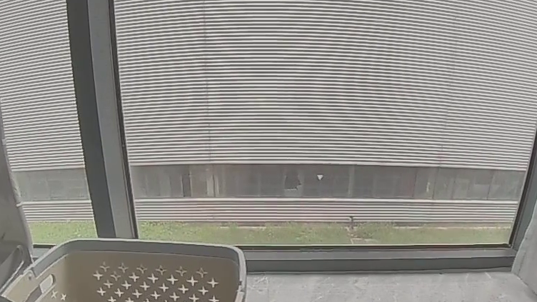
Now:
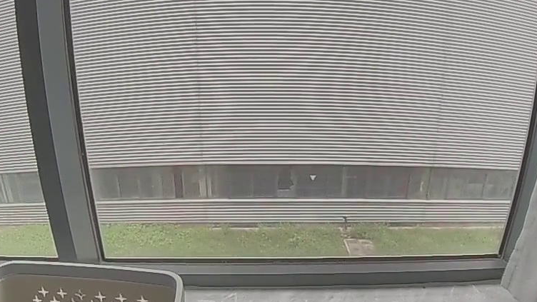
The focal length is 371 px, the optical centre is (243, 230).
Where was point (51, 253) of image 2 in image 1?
[96, 238]
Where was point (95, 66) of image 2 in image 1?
[137, 62]
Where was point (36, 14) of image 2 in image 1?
[87, 12]
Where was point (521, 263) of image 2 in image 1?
[530, 250]
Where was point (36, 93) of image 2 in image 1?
[84, 86]
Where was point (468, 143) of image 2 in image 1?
[481, 139]
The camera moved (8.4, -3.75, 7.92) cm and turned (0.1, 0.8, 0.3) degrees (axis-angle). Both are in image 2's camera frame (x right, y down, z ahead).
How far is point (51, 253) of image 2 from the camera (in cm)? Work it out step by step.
Same point in image 1: (96, 238)
Lens distortion: too large to triangulate
Depth ≈ 124.2 cm
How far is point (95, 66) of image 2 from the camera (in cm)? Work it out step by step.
Same point in image 1: (137, 62)
Lens distortion: too large to triangulate
Depth ≈ 97.0 cm
